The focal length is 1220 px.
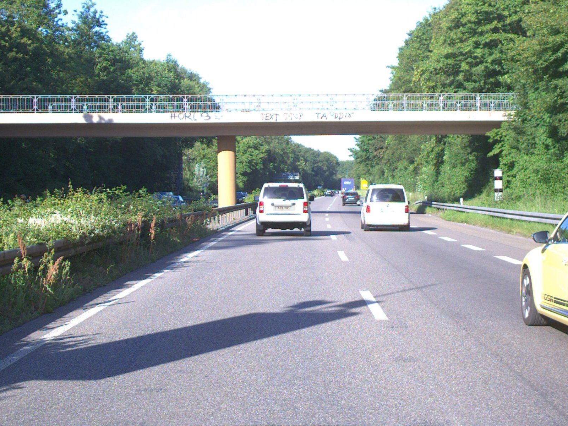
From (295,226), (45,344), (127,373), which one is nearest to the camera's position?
(127,373)

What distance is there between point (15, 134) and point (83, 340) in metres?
68.4

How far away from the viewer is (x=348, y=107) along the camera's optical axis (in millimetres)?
69665

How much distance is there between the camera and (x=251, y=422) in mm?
8009

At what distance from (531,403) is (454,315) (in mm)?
6156

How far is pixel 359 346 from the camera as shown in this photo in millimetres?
11806

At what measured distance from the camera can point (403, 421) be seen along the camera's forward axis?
8048 millimetres

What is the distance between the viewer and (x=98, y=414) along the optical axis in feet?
27.0

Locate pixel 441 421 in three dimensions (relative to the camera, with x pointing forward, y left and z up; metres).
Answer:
(8.02, -1.04, -1.36)

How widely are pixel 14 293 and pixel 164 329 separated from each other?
255cm

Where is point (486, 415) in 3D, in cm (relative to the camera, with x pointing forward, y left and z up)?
(826, -137, -137)

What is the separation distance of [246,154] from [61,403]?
2537 inches

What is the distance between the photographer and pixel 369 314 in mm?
14706

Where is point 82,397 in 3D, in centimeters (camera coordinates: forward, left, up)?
(888, 147, -134)

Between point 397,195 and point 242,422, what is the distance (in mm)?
37238

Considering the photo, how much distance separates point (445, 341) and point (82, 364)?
3.76 meters

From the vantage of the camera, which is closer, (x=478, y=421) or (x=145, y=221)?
(x=478, y=421)

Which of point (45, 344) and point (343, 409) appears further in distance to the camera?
point (45, 344)

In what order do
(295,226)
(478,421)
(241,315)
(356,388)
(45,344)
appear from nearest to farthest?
(478,421) → (356,388) → (45,344) → (241,315) → (295,226)

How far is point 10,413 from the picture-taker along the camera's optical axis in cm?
821

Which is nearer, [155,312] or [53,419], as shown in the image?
[53,419]

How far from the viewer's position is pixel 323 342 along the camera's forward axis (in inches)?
478

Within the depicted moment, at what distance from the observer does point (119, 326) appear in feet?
44.0
